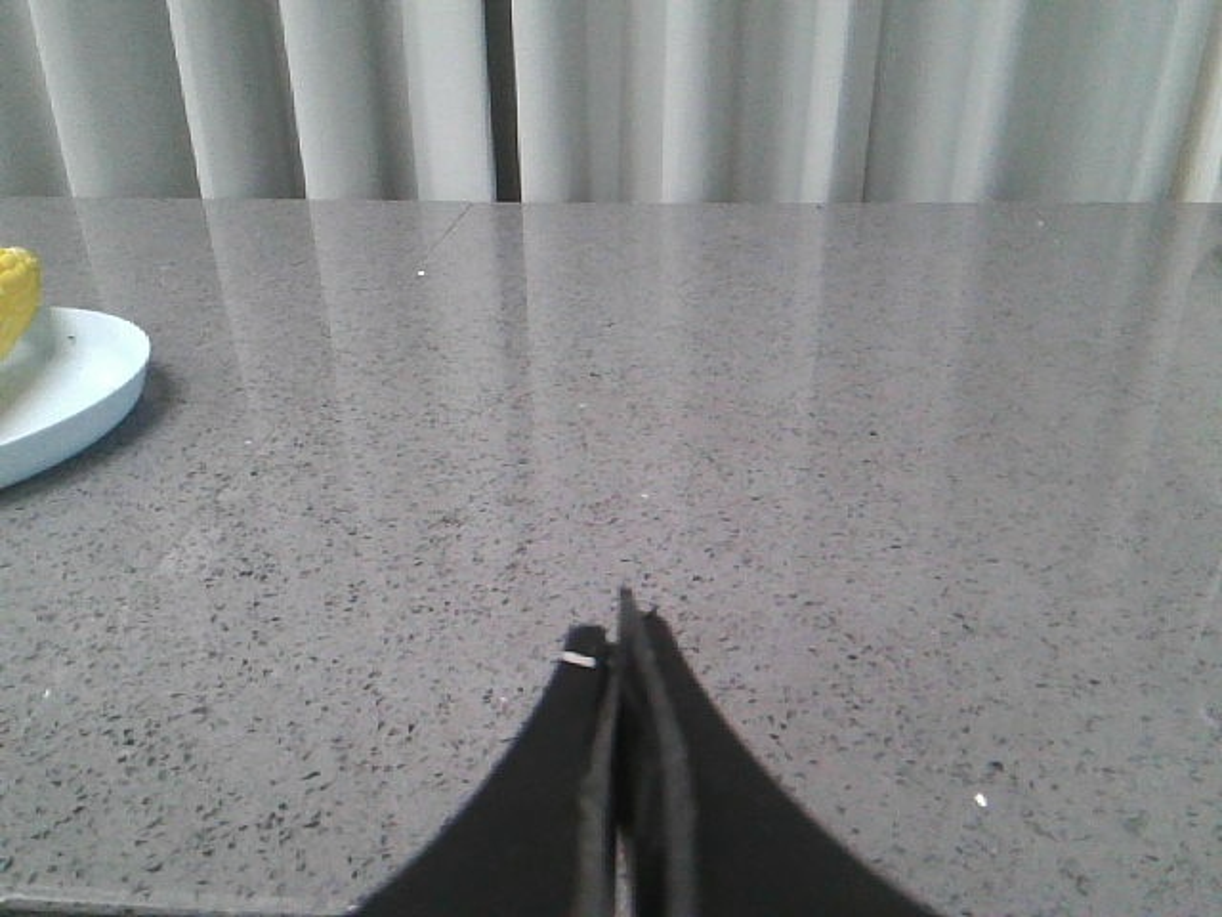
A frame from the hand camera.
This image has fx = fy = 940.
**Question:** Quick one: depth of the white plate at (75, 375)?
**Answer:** 0.421 meters.

